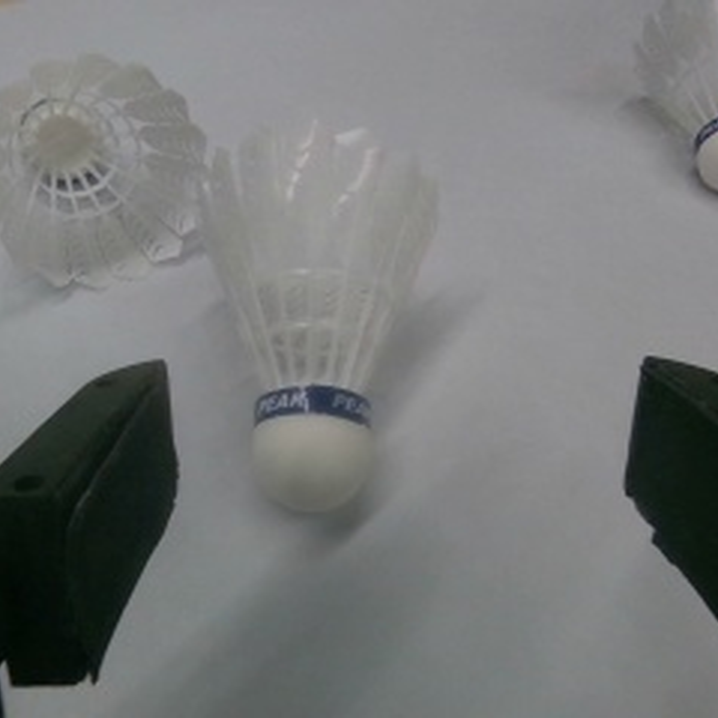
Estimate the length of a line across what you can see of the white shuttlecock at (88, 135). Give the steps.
Physical span: about 6.3 cm
Edges: (79, 281), (94, 54)
Apparent span = sqrt((94 - 79)^2 + (281 - 54)^2) = 227 px
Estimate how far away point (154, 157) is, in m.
0.194
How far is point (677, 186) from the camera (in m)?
0.242
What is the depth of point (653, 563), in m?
0.140
